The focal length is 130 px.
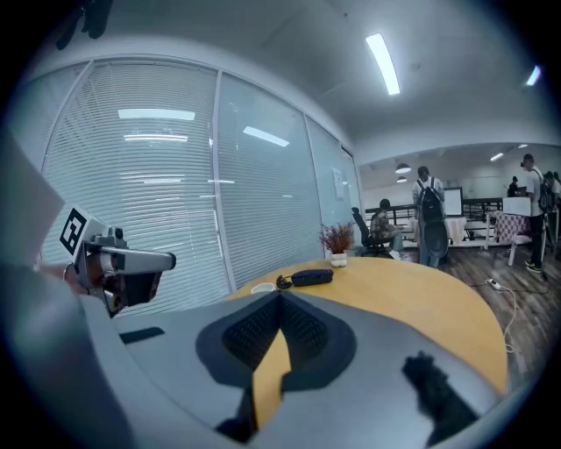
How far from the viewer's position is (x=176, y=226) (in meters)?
0.572

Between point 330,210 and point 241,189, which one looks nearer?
point 241,189

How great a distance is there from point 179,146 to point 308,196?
3.701ft

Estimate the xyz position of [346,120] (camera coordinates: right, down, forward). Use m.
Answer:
(1.559, -2.530, 2.536)

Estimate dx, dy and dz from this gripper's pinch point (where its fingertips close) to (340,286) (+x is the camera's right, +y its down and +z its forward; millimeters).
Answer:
(256, 211, 405)

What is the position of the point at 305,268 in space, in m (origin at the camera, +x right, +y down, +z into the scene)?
(0.141, 0.268, 0.779)

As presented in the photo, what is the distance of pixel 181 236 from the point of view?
0.589 metres

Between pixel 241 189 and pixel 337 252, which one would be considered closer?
pixel 337 252

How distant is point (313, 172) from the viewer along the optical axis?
1.409 metres

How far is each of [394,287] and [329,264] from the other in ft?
1.329

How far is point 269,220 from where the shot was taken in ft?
3.200

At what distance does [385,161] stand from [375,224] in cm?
161.1

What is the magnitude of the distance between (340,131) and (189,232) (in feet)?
9.993

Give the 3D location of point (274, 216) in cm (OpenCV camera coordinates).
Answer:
(-5.8, -6.6, 100.9)

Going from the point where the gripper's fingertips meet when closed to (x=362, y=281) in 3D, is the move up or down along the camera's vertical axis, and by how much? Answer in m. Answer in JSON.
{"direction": "down", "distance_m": 0.199}

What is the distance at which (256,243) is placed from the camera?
89.2cm

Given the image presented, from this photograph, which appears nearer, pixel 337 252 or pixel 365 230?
pixel 337 252

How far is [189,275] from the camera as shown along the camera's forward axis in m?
0.600

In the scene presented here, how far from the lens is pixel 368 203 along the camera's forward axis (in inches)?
145.44

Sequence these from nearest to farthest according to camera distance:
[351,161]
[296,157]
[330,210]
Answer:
[296,157], [330,210], [351,161]

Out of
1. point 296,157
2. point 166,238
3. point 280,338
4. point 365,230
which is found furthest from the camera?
point 365,230

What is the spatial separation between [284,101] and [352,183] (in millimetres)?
2027

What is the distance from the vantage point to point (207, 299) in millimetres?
648

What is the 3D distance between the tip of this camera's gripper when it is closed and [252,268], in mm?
814

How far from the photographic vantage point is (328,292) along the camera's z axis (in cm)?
48.6

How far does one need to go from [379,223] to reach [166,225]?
2906 mm

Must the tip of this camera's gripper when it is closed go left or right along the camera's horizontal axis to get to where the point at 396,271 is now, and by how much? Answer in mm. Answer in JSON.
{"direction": "right", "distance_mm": 559}
